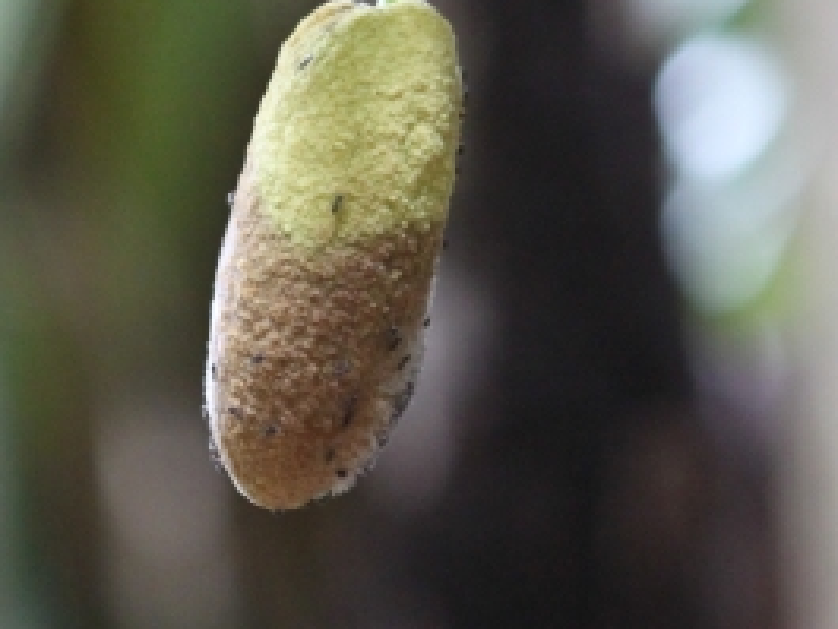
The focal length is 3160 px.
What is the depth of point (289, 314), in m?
0.309
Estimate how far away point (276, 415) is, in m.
0.310
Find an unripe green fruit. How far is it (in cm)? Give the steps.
Pixel: (330, 248)
Endpoints: (273, 507), (393, 1)
Span in pixels = sqrt((393 - 273)**2 + (507 - 1)**2) = 520 px
True span ~ 5.1 cm
Depth = focal length * true span / span in pixels = 3160 * 5.1 / 520 = 31.0 cm
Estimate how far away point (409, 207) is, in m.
0.308
